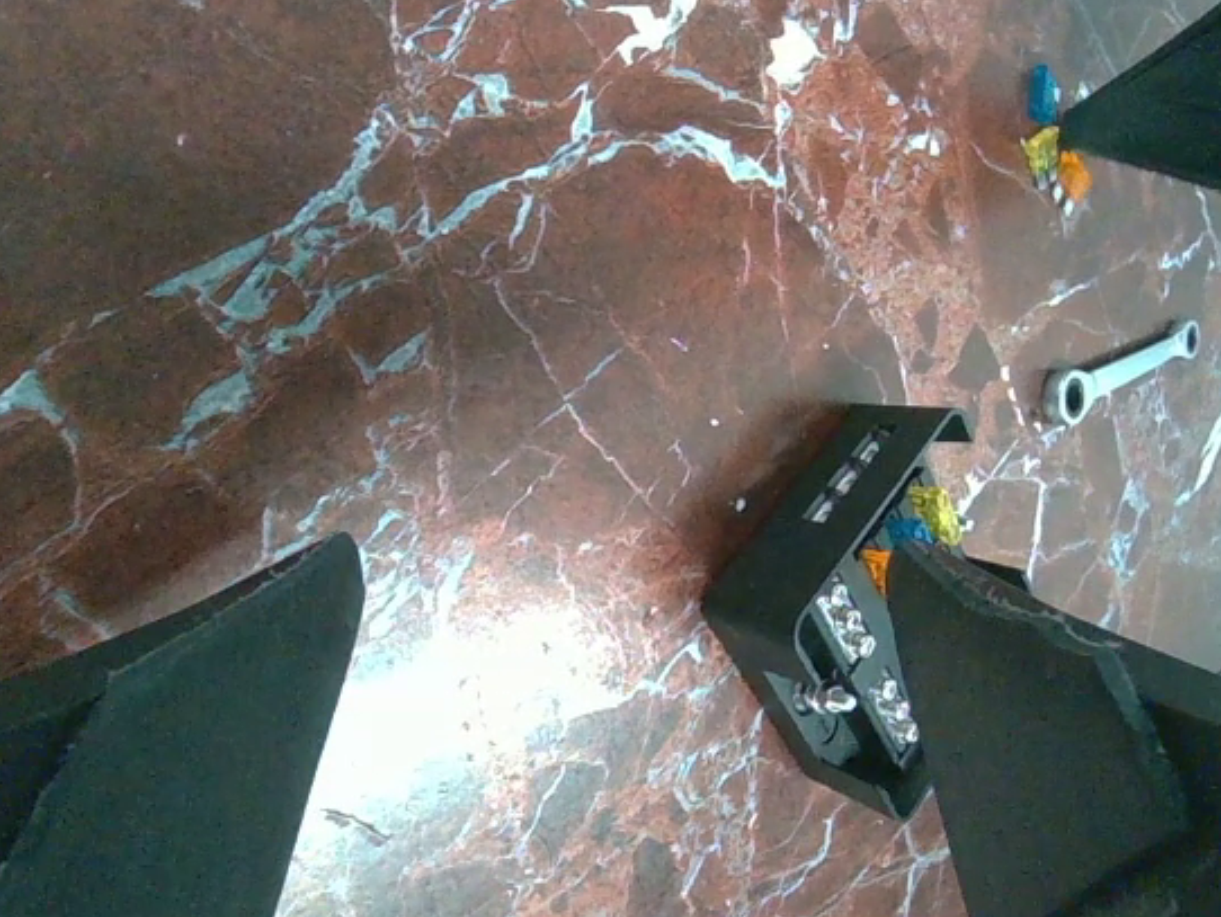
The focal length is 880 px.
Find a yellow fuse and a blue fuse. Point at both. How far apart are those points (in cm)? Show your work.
Yellow fuse: at (931, 503), depth ≈ 24.0 cm
Blue fuse: at (1046, 93), depth ≈ 31.3 cm
Difference in the image plane ≈ 15.7 cm
Depth difference = 31.3 - 24.0 = 7.3 cm
Distance = √(difference in the image plane² + depth difference²) = √(15.7² + 7.3²) = 17.3 cm
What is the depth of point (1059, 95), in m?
0.33
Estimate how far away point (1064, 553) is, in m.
0.36
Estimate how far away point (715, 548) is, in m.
0.23
